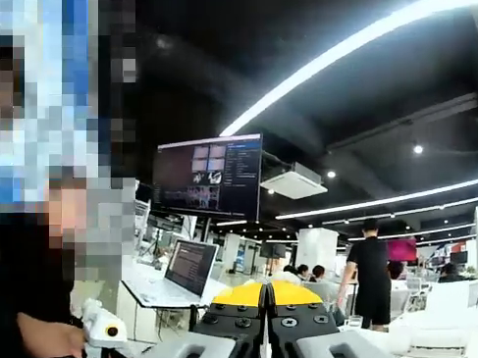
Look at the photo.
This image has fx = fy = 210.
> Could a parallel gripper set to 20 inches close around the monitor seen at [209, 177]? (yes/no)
Yes.
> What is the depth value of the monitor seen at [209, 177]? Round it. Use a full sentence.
The monitor seen at [209, 177] has a depth from the camera of 34 inches.
